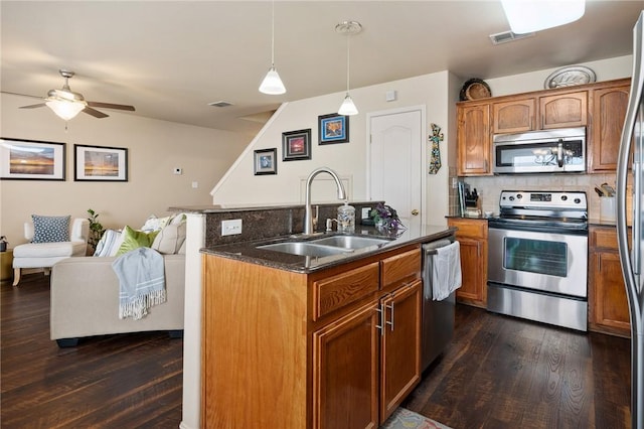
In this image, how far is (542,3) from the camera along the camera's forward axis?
5.67 ft

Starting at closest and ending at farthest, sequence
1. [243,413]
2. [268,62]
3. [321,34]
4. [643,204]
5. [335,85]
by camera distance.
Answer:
[643,204], [243,413], [321,34], [268,62], [335,85]

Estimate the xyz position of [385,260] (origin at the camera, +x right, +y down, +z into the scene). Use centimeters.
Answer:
(31, 22, 174)

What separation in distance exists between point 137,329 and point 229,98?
11.1 feet

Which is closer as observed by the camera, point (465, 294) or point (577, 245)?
point (577, 245)

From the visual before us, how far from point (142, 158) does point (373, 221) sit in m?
5.08

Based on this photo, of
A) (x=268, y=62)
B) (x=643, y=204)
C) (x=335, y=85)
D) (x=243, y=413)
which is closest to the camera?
(x=643, y=204)

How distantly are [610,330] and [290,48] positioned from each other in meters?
3.68

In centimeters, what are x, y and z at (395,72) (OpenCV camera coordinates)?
(80, -155, 393)

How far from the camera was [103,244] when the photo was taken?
3748mm

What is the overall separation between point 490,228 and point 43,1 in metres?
4.08

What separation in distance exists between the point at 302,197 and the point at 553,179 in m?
3.08

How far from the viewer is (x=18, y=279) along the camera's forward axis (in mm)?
4500

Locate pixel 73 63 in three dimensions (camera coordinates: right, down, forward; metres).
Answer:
(-2.56, -1.56, 3.73)

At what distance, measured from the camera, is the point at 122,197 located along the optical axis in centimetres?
612

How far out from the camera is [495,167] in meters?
3.76

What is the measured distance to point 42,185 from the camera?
5.26 m

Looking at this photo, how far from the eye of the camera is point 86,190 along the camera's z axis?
571cm

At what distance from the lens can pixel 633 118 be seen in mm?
1149

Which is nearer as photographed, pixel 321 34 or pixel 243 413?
pixel 243 413

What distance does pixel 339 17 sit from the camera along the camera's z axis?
108 inches

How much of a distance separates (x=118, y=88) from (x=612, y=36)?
526cm
